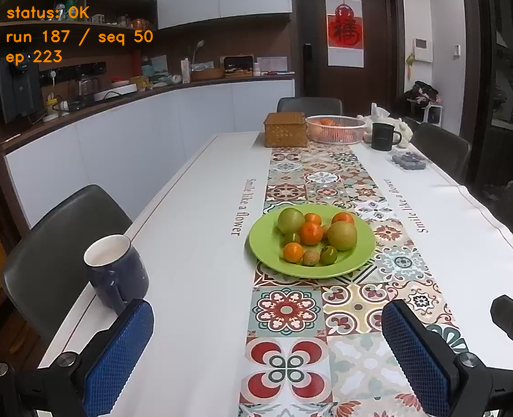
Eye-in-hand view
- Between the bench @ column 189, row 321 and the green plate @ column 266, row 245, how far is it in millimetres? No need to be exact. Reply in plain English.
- The segment joining the green plate @ column 266, row 245 and the bench @ column 189, row 321 has a length of 190 millimetres.
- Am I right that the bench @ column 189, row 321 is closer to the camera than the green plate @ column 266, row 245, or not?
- Yes.
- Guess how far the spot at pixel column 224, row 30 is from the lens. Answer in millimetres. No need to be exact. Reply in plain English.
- The spot at pixel column 224, row 30 appears at a camera distance of 1984 millimetres.
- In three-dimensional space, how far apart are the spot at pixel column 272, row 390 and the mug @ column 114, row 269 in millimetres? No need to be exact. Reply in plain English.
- The estimated distance from the mug @ column 114, row 269 to the spot at pixel column 272, row 390 is 257 millimetres.
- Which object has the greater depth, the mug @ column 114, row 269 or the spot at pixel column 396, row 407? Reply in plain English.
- Given the mug @ column 114, row 269 and the spot at pixel column 396, row 407, the farther one from the lens is the mug @ column 114, row 269.
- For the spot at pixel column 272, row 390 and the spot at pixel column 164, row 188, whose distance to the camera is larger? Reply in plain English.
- In terms of distance to the camera, between the spot at pixel column 272, row 390 and the spot at pixel column 164, row 188 the larger belongs to the spot at pixel column 164, row 188.
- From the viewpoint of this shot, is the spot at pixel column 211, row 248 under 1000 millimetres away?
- Yes.
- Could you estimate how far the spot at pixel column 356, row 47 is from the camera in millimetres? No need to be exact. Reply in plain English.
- The spot at pixel column 356, row 47 lies at roughly 2103 millimetres from the camera.
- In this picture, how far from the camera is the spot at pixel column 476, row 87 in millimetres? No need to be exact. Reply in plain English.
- The distance from the camera to the spot at pixel column 476, row 87 is 1374 millimetres.
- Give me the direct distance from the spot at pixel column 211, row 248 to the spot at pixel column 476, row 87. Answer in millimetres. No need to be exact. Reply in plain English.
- The segment joining the spot at pixel column 211, row 248 and the spot at pixel column 476, row 87 has a length of 2099 millimetres.
